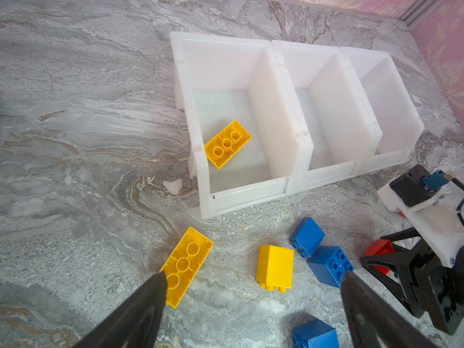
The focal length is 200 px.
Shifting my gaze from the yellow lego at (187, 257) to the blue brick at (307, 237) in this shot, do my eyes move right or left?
Right
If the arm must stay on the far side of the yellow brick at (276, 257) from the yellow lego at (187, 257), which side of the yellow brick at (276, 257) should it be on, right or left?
Right
